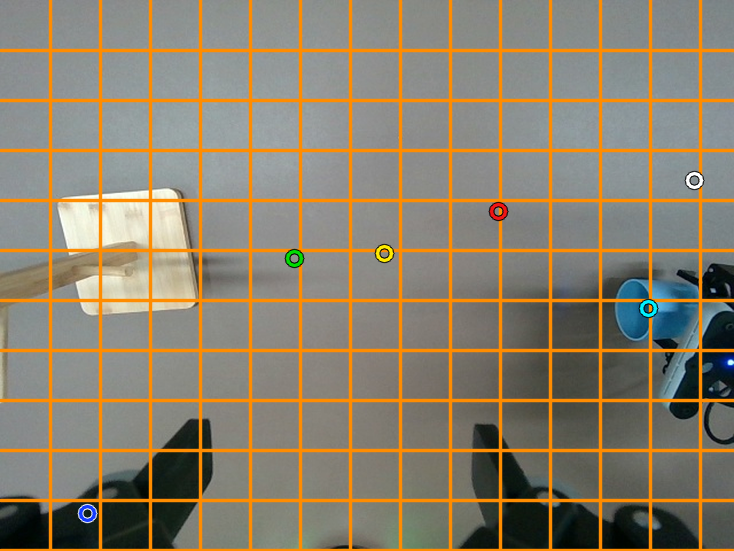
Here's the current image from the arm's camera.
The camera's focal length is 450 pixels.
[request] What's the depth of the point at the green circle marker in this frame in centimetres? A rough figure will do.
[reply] 60
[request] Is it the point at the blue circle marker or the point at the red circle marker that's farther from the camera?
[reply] point at the red circle marker
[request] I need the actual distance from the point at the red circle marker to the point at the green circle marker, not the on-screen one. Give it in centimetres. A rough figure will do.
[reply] 28
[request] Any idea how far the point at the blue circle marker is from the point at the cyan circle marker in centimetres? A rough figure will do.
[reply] 58
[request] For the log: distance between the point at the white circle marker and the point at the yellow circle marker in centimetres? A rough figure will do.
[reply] 41
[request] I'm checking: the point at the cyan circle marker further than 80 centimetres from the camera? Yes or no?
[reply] No.
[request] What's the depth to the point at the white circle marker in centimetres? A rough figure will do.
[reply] 57
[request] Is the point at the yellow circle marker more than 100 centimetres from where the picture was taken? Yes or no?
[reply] No.
